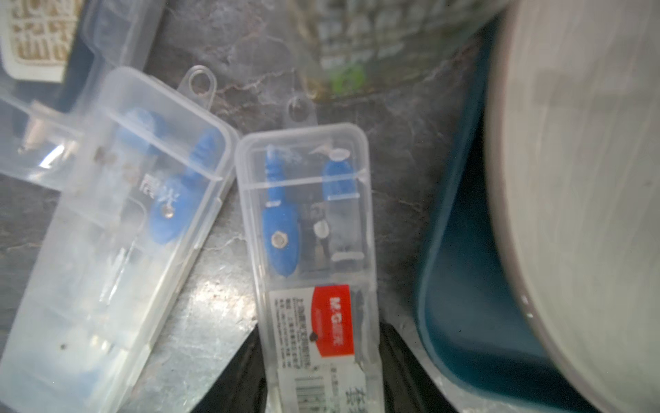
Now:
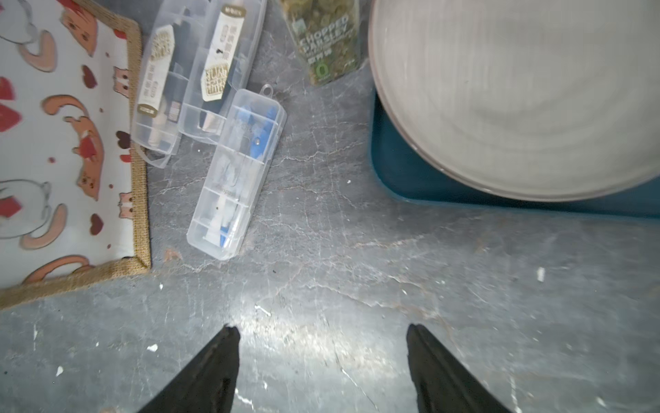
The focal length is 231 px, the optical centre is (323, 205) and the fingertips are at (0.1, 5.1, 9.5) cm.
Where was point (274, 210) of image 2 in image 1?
[206, 331]
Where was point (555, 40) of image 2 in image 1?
out of view
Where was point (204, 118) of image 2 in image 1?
[24, 128]
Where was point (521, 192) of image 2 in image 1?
out of view
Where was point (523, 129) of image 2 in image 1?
out of view
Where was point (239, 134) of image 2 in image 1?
[118, 191]
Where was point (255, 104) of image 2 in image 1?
[165, 112]
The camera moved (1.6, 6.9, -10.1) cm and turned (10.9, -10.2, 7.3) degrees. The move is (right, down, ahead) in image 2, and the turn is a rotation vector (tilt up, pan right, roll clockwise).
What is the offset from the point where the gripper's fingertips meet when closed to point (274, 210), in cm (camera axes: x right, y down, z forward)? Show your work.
Same point in image 1: (206, 331)
Lens distortion: small
With the camera's turn undone = (206, 331) rotated by (-10.9, 10.2, -7.3) degrees = (262, 396)
Shift in y = 396 - 210 = 186 px
Pixels from centre = 396 - 205 = 191 px
Depth = (focal length * move down - pixels from centre * move ahead) / shift = (231 * 6.9 - 191 * (-10.1)) / 186 = (1593.9 - (-1929.1)) / 186 = 3523 / 186 = 18.9 cm
Right of the camera = (x - centre x) * depth / focal length = (274 - 323) * 18.9 / 231 = -4.0 cm
Down from the camera = (y - centre y) * depth / focal length = (210 - 205) * 18.9 / 231 = 0.4 cm
From the fingertips = (right, down, depth) - fingertips = (-4.0, 0.4, 18.9) - (0.1, 5.1, 9.5) = (-4.1, -4.7, 9.4) cm
Between the fingers? no
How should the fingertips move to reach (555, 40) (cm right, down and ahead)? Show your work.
Same point in image 1: out of view, so can't triangulate
Depth ~ 14.6 cm
Right of the camera ~ 14.7 cm
Down from the camera ~ -9.8 cm
From the fingertips = (right, down, depth) - fingertips = (14.7, -9.8, 14.6) - (0.1, 5.1, 9.5) = (14.6, -14.9, 5.1) cm
Between the fingers? no
